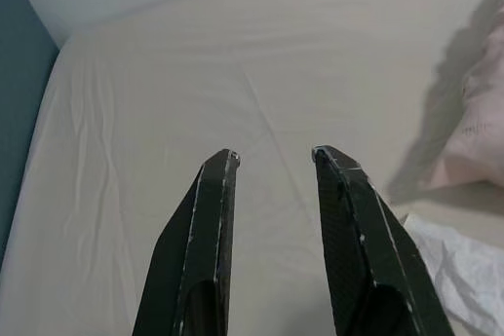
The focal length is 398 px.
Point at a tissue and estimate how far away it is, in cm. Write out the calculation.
Pixel: (479, 280)
Opposite edges: (463, 323), (494, 247)
Apparent span = √((494 − 463)² + (323 − 247)²) = 82 px
True span ≈ 8.1 cm
Depth = focal length × true span ÷ apparent span = 398 × 8.1 ÷ 82 = 39.3 cm
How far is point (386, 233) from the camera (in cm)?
7.4
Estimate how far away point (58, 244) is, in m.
0.522
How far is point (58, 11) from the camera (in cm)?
86.1
